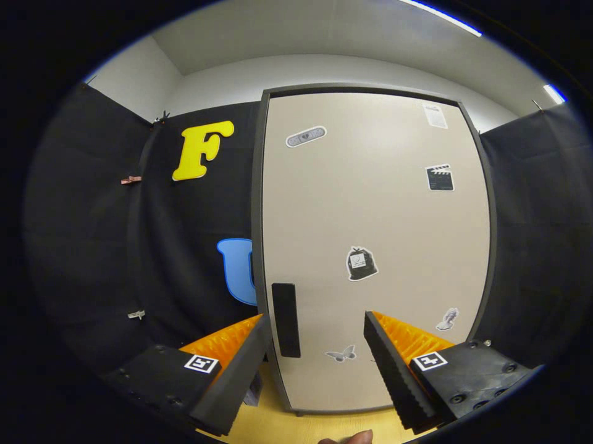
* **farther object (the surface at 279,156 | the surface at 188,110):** surface at 188,110
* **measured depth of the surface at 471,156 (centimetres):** 20
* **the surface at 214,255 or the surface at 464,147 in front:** surface at 464,147
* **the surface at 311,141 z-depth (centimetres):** 25
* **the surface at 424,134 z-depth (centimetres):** 22
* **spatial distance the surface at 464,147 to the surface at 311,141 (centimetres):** 23
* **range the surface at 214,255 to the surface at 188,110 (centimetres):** 81
